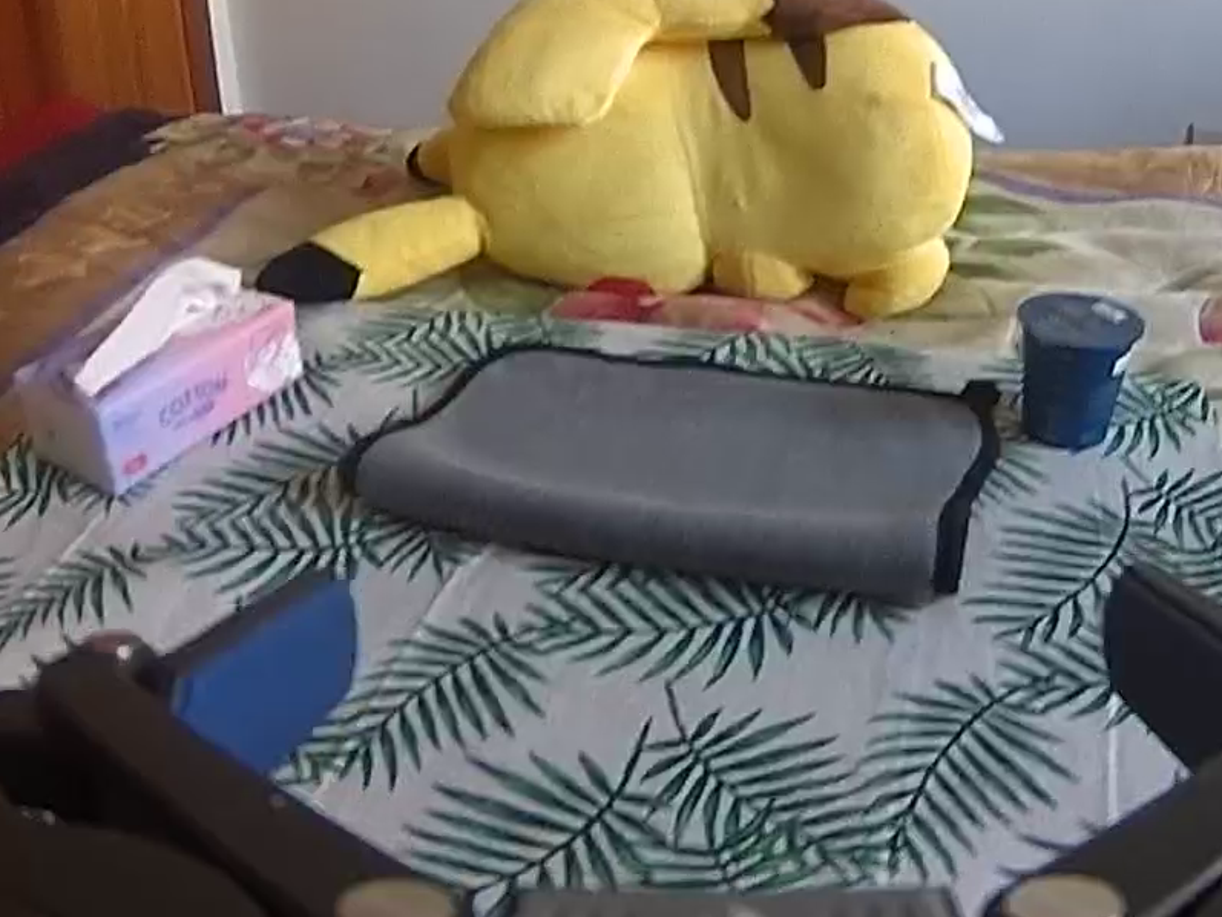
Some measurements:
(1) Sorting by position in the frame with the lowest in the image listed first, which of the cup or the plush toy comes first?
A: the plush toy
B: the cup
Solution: B: the cup
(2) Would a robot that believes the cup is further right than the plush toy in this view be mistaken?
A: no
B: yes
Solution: A: no
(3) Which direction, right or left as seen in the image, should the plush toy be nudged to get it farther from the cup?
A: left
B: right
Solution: A: left
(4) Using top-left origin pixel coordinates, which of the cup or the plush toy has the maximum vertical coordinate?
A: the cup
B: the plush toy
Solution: A: the cup
